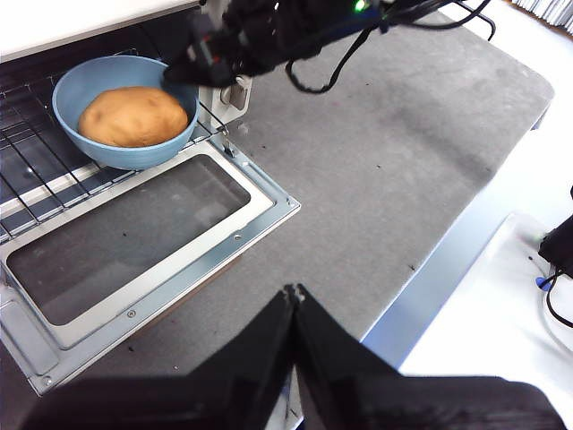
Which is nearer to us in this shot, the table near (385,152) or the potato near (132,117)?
The potato
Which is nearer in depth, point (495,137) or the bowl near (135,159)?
The bowl near (135,159)
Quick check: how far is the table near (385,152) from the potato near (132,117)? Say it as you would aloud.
Thirty-seven centimetres
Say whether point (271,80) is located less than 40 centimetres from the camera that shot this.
Nope
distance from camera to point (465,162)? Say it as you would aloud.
Sixty-three centimetres
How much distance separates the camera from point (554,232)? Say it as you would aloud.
Fifty-four centimetres
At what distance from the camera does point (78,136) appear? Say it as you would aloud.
Thirty-four centimetres
